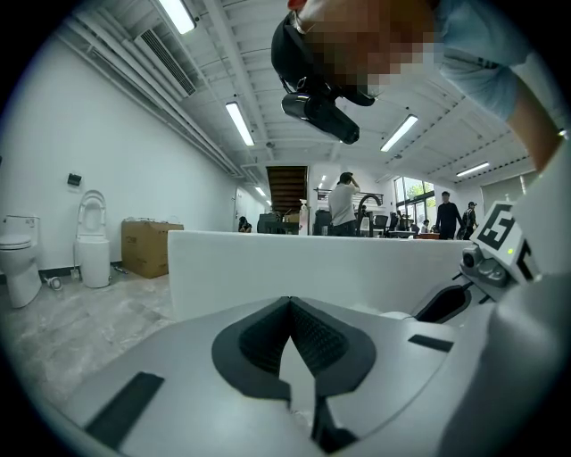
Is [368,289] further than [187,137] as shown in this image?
No

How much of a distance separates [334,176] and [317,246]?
483.6 cm

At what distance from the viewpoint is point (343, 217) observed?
1921 millimetres

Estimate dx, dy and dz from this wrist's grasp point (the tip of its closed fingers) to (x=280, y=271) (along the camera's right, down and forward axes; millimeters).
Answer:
(-21, 27, 141)

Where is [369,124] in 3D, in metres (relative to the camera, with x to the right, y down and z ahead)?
(1.733, -2.220, 2.147)

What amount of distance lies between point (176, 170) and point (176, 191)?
1.388ft

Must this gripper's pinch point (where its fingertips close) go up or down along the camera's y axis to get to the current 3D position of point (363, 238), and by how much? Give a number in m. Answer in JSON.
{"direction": "up", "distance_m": 0.036}

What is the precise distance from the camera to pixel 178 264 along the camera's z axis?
11.07 inches

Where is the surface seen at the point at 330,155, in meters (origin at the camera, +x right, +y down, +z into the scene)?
(1.205, -2.072, 3.401)

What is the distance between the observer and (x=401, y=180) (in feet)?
19.449

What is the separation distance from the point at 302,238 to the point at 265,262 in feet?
0.281

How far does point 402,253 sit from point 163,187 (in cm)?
314.8

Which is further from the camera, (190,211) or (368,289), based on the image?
(190,211)

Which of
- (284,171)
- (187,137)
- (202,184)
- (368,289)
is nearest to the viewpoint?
(368,289)

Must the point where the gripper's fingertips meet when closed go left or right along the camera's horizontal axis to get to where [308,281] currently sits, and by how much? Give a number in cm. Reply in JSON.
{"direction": "right", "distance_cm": 3.2}

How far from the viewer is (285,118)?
7.546ft

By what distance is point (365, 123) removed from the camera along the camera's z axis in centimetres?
215.2

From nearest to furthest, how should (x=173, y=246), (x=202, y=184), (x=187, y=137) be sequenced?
(x=173, y=246) < (x=187, y=137) < (x=202, y=184)

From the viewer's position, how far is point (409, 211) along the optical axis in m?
5.961

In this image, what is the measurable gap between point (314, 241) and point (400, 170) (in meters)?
5.222

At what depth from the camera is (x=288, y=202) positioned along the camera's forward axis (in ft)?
16.986

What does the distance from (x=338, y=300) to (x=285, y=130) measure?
3.445m

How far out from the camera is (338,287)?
0.239 m

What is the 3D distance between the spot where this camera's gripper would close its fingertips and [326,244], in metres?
0.148

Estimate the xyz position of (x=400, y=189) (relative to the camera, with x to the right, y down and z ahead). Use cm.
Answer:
(632.0, -225.5, 611.3)

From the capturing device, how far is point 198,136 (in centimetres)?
219.1

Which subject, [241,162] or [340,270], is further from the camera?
[241,162]
